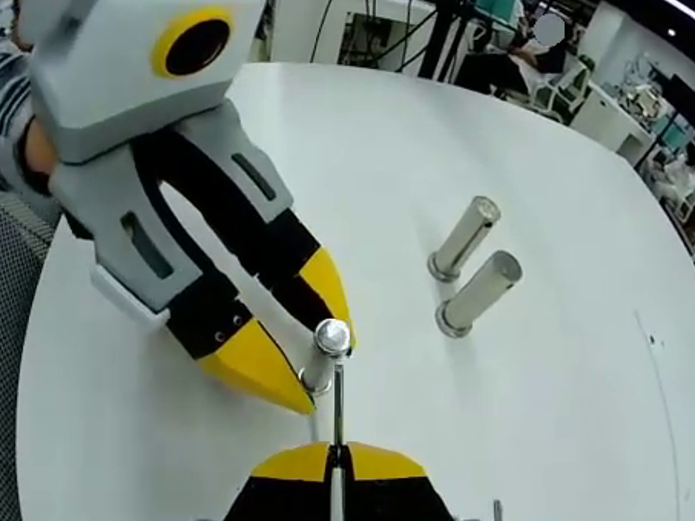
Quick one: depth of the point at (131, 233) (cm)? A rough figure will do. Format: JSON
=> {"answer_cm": 9}
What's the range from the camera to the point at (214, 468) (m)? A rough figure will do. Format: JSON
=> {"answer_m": 0.12}
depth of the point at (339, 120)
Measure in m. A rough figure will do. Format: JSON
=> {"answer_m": 0.33}
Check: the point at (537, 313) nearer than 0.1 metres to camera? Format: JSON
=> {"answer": false}
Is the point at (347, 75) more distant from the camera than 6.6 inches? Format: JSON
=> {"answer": true}
